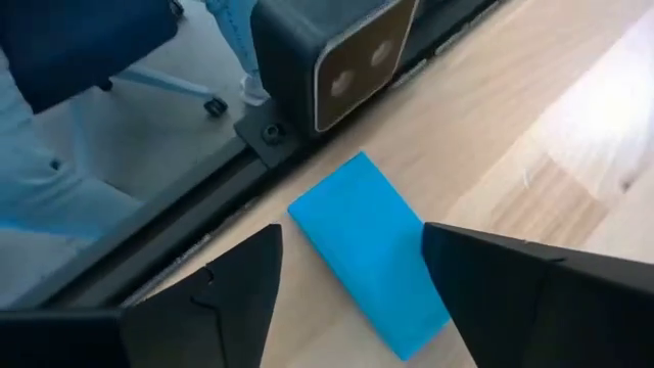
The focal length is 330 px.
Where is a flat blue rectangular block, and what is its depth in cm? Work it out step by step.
Location: (373, 250)
Endpoints: (325, 178), (439, 330)
Span in pixels = sqrt((439 - 325)**2 + (330 - 178)**2) = 190 px
True span ~ 7.0 cm
Depth = focal length * true span / span in pixels = 330 * 7.0 / 190 = 12.2 cm
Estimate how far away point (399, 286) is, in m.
0.122
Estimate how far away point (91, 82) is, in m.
0.575
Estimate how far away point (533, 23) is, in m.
0.164
